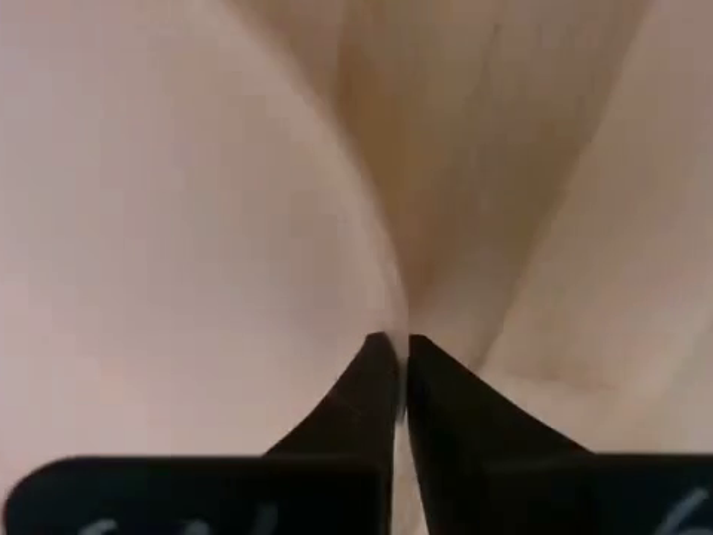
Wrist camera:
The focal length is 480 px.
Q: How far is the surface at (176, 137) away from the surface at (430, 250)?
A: About 57mm apart.
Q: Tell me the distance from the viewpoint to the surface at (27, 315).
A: I'd say 125mm.
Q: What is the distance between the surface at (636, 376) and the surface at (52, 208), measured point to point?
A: Approximately 144mm.
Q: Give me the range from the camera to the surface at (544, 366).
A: Around 119mm.
